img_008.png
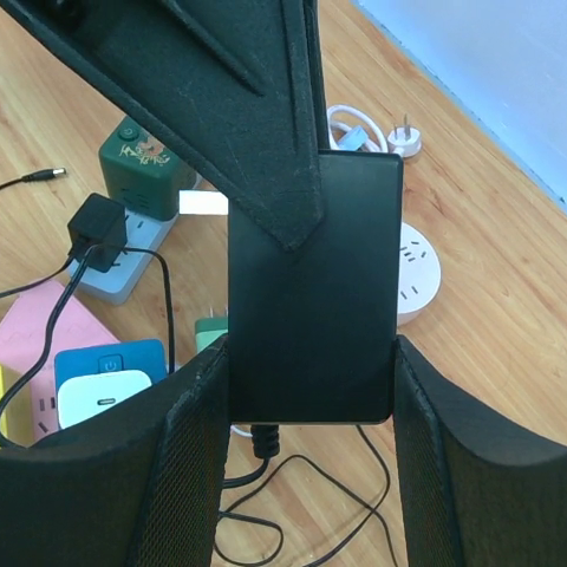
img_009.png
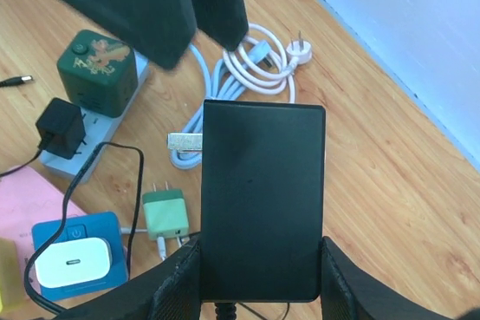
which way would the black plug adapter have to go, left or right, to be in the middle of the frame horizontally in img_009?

right

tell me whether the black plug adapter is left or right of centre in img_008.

left

